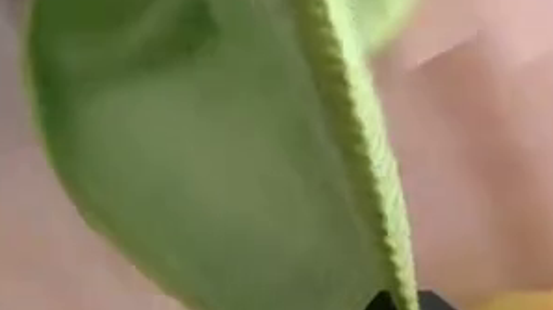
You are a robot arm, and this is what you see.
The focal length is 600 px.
the surface at (518,84) camera depth: 0.26 m.
camera depth of the surface at (56,110): 0.23 m.
the surface at (475,268) distance from viewpoint: 0.25 m.
the surface at (6,273) range from camera: 0.23 m.
lens-to-surface at (110,201) distance: 0.23 m.
camera depth of the surface at (487,251): 0.25 m.
depth reading for the surface at (392,91): 0.25 m.
